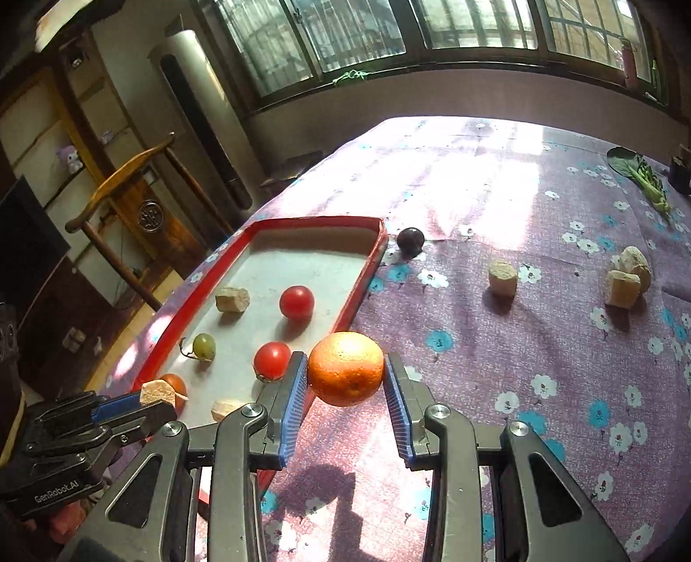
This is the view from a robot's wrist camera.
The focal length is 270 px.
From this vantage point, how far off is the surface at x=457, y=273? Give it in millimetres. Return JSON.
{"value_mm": 230}
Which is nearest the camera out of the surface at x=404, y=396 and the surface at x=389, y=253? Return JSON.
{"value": "surface at x=404, y=396"}
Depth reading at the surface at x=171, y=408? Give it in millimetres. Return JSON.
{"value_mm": 123}
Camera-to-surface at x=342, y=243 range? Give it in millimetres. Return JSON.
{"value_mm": 308}
